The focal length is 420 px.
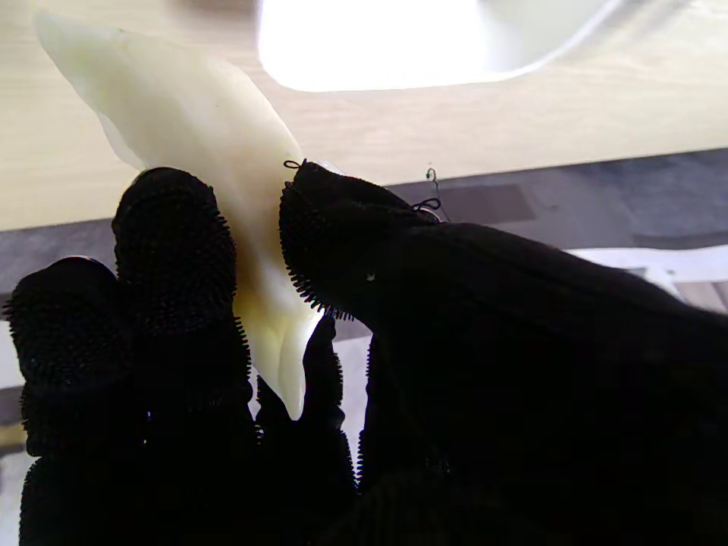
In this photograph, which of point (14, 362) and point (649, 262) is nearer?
point (14, 362)

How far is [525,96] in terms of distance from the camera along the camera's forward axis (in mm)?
382

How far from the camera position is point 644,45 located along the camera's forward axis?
36.2 cm

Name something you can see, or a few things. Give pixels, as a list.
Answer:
- pale dumpling (199,144)

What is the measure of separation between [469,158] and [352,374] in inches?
10.63

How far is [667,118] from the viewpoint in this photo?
1.739 ft

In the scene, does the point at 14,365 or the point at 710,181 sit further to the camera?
the point at 710,181

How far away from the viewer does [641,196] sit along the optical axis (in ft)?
2.003

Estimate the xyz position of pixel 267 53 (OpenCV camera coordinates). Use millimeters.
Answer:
(-39, -89, 165)

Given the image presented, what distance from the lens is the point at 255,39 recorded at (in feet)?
0.730

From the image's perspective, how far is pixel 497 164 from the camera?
510 mm

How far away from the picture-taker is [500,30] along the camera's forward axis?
0.780ft

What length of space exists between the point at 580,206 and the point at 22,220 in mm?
604

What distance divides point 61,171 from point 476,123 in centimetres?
35.2

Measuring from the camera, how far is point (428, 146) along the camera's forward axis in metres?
0.416

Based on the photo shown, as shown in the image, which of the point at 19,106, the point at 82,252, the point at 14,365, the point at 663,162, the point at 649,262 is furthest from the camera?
the point at 663,162

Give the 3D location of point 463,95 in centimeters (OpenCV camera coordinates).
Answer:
(7.9, -14.4, 34.9)

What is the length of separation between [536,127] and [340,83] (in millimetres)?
320
